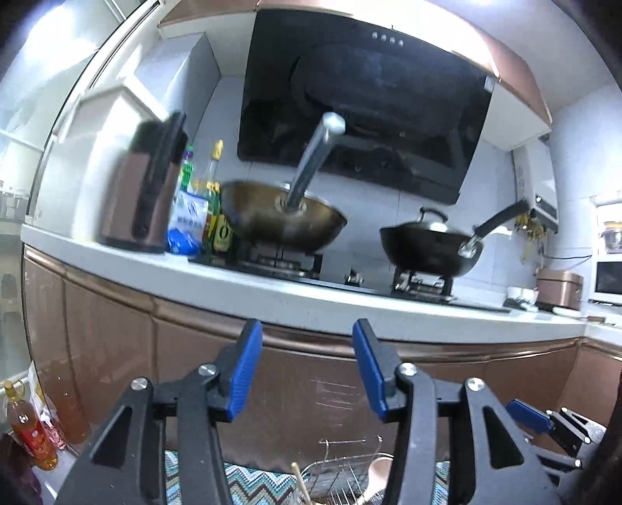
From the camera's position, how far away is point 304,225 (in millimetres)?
496

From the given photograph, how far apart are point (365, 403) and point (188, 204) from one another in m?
0.554

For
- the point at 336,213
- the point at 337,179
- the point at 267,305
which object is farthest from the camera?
the point at 337,179

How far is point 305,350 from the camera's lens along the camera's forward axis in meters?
0.295

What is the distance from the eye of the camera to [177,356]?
29.0cm

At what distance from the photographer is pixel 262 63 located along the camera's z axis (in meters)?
0.566

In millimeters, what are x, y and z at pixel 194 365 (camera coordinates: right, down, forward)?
(-162, 149, 291)

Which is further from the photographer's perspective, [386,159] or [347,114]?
[386,159]

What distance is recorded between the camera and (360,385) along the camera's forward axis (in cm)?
30.1

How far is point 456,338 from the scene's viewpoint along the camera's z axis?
0.978 ft

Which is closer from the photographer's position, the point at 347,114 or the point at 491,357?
the point at 491,357

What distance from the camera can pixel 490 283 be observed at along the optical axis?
2.977 feet

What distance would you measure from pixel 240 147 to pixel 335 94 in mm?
410

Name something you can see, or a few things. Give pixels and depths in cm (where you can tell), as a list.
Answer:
- wooden chopstick (300, 482)
- white counter (311, 299): 28.8 cm
- spoon (379, 476)
- metal wire holder (342, 466)

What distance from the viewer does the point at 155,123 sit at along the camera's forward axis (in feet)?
1.082

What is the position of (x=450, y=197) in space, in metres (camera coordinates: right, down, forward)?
(0.587, -0.262, 0.832)

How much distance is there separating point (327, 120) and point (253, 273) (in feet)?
0.892

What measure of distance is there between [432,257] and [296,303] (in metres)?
0.408
